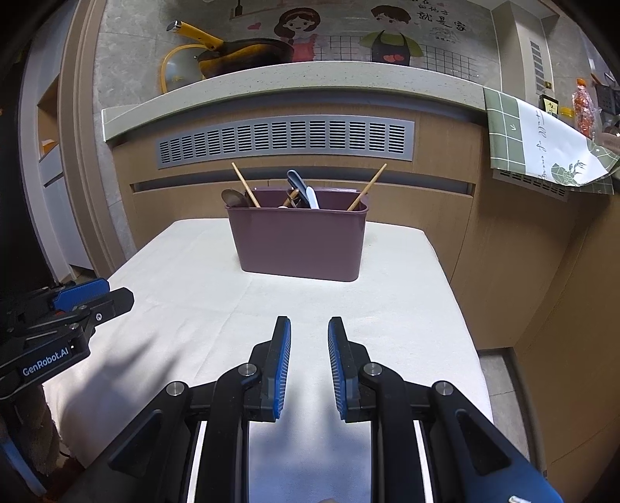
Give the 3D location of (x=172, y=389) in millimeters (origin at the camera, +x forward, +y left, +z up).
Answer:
(65, 48, -44)

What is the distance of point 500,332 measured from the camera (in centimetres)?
58.6

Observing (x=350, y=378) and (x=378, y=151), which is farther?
(x=378, y=151)

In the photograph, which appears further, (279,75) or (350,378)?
(279,75)

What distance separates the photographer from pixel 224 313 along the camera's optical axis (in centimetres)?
28.0

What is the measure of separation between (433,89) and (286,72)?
0.266 m

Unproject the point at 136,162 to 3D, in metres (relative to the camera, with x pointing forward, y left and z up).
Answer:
(0.490, 0.477, 0.278)

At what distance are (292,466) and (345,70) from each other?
0.530 metres

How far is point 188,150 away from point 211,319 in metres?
0.412

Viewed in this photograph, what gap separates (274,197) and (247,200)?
0.042 metres

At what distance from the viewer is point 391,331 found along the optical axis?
0.250 metres

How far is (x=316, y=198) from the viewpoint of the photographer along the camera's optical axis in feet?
1.140

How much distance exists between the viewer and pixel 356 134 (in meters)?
0.396

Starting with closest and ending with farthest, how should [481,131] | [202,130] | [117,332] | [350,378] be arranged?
[350,378], [117,332], [481,131], [202,130]

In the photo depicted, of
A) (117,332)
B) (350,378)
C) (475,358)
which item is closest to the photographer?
(350,378)

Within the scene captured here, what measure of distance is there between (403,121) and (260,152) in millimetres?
289

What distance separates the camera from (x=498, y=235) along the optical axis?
0.433m

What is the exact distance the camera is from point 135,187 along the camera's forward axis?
0.542 metres

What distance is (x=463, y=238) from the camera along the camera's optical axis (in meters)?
0.458

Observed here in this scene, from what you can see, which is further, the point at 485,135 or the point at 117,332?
the point at 485,135

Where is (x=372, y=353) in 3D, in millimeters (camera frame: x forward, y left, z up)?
(228, -65, -93)

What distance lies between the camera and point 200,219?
546 millimetres

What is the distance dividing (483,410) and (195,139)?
0.664m
